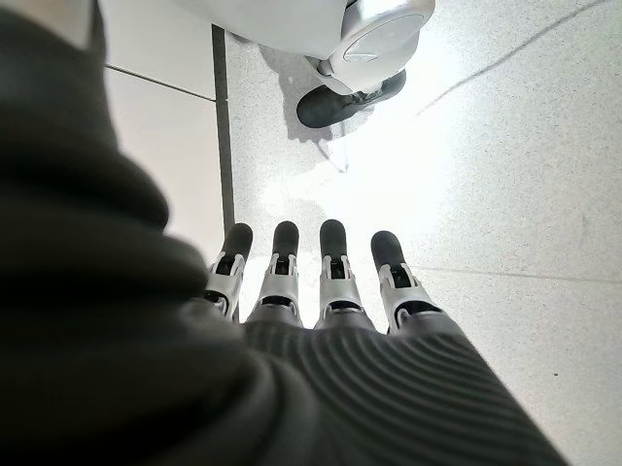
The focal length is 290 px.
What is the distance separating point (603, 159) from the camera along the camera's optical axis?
44.8cm

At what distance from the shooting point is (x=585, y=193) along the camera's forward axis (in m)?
0.466

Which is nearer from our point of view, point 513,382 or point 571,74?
point 571,74

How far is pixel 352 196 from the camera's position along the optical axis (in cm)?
57.2

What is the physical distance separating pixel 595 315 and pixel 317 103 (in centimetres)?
62.1

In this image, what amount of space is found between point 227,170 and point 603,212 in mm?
654

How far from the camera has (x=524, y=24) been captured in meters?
0.433

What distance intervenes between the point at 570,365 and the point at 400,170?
489 mm

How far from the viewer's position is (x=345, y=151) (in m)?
0.554

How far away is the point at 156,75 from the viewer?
345 mm

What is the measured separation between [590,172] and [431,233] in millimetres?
254

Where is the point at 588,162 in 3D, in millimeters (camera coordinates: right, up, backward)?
(486, 117, -455)

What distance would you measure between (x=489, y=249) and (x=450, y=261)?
0.221 feet

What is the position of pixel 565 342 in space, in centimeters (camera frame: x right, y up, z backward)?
(51.7, -19.9, -52.7)

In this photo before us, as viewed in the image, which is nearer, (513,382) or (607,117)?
(607,117)

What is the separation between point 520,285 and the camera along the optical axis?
529 mm

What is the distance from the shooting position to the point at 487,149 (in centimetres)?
49.4

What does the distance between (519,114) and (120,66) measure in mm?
574

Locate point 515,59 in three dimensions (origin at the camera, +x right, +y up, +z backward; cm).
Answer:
(36.1, 27.7, -44.9)

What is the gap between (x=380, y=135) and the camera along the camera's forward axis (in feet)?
1.746
